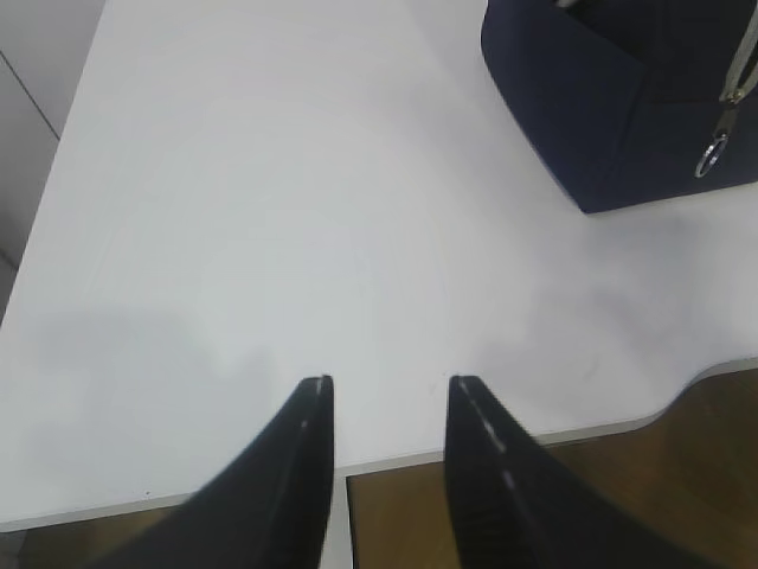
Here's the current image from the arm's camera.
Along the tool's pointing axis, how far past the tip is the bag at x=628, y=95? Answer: 25.7 centimetres
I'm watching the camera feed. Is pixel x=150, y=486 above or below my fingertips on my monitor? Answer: below
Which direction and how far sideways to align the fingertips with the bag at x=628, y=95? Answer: right 14.2 centimetres
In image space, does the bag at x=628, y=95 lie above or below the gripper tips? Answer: above
